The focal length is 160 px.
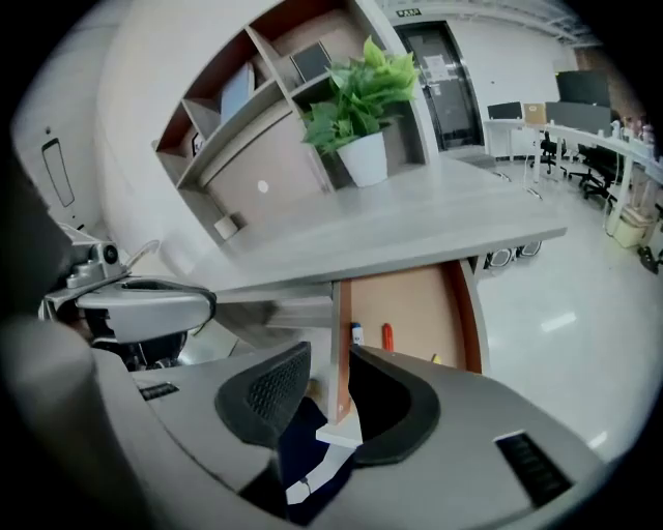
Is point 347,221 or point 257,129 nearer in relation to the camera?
point 347,221

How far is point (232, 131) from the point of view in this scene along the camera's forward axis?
14.79 inches

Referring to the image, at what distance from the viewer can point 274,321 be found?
29.96 inches

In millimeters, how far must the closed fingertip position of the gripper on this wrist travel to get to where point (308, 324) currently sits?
616

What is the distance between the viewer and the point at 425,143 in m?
0.271

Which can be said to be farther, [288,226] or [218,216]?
[218,216]

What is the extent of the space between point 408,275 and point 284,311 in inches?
27.37

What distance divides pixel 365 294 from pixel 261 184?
58.4cm

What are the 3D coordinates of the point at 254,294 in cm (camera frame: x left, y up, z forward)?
(15.7, -6.2, 29.8)

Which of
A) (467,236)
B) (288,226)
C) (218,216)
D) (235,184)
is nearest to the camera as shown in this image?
(467,236)

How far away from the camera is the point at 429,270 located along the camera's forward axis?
233mm

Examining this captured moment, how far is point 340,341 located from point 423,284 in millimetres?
156

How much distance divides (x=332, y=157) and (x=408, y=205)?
330 millimetres

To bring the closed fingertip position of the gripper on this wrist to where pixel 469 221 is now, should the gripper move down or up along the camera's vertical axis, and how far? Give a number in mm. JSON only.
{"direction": "up", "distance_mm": 94}

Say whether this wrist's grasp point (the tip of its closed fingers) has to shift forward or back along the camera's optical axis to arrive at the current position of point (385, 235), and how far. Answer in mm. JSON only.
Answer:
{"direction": "forward", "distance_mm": 49}

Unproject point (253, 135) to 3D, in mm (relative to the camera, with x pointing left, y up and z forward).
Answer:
(268, 446, 415)

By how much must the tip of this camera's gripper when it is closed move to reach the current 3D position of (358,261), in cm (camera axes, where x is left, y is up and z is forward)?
(-3.3, 5.6, 3.6)

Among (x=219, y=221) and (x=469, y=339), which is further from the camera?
(x=219, y=221)

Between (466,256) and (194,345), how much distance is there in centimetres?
152.0

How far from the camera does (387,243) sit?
0.144m

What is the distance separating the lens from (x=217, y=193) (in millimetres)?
613

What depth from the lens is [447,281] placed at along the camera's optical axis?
0.700 feet

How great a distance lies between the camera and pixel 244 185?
1.878 feet

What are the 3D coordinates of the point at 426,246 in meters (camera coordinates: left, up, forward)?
(-0.080, 0.015, 0.119)

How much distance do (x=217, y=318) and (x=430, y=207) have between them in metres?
0.784

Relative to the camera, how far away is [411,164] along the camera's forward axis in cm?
35.0

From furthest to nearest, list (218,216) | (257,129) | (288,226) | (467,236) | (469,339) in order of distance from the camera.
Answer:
(218,216) → (257,129) → (288,226) → (469,339) → (467,236)
